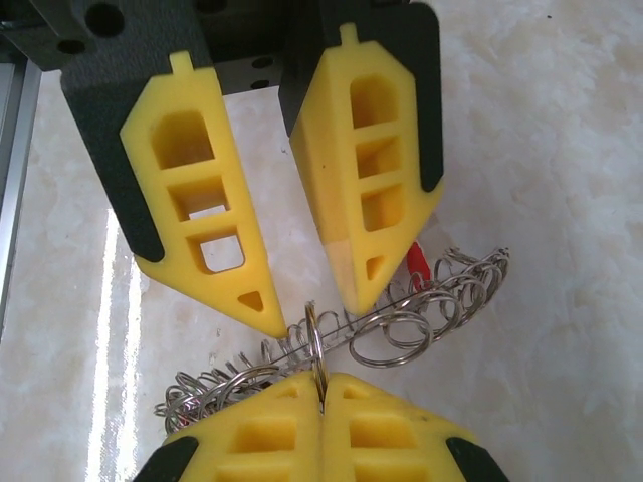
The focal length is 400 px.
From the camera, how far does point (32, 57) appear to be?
9.1 cm

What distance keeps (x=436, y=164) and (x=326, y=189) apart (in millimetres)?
28

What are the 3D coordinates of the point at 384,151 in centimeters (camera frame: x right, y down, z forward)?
(1.5, -2.3, 9.5)

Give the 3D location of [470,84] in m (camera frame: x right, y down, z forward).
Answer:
(0.126, -0.135, 0.331)

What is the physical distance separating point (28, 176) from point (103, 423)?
171mm

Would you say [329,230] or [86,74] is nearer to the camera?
[86,74]

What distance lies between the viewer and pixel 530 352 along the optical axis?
10.30 inches

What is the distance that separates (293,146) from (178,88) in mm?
59

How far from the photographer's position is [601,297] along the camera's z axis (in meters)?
0.280

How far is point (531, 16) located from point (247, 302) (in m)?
0.416

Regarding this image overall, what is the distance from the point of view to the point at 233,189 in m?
0.080

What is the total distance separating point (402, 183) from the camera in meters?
0.091

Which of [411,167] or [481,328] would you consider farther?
[481,328]

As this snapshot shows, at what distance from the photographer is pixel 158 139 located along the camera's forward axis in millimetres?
77

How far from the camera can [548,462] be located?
0.240 meters

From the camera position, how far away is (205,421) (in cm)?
7.0

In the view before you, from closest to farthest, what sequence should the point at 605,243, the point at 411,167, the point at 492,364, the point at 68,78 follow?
the point at 68,78 < the point at 411,167 < the point at 492,364 < the point at 605,243

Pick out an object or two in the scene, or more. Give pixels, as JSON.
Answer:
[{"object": "thin ring", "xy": [316, 346]}]
